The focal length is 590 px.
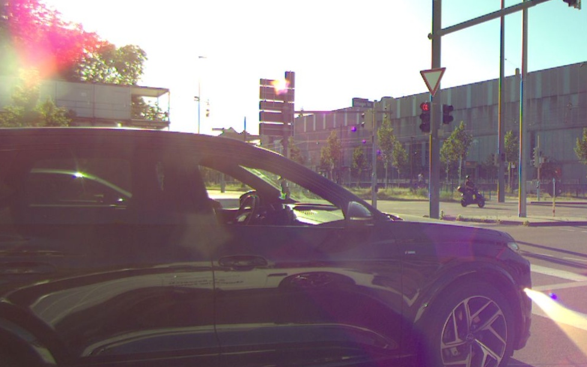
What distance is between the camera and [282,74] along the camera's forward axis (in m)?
33.9

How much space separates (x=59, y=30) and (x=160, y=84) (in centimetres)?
1376

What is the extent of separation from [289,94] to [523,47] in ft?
56.3

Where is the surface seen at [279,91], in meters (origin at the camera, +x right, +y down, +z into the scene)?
(-0.72, -4.96, 33.80)

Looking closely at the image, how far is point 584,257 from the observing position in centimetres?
930

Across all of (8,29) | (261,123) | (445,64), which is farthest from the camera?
(8,29)

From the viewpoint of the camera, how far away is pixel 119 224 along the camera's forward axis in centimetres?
313

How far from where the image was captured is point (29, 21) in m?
58.5

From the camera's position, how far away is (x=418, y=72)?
1581 centimetres

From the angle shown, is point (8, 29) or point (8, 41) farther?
point (8, 41)

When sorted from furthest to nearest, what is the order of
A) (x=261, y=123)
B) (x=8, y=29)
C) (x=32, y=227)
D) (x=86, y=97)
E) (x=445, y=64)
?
(x=8, y=29) → (x=86, y=97) → (x=261, y=123) → (x=445, y=64) → (x=32, y=227)

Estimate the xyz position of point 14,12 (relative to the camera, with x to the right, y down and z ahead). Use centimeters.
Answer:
(-2192, -1324, 5239)

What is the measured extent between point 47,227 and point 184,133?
3.57ft

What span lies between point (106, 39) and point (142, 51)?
12.7 feet

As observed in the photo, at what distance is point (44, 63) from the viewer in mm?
54813

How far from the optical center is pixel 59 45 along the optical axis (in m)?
56.6

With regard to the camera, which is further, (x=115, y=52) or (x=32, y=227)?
(x=115, y=52)

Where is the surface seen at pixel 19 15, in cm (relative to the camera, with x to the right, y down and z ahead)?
(-2167, -1311, 5275)

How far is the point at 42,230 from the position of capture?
3112 millimetres

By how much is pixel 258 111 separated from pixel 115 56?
1538 inches

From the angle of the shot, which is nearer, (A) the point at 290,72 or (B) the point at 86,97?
(A) the point at 290,72

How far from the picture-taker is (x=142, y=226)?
3164mm

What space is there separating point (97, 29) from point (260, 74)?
142ft
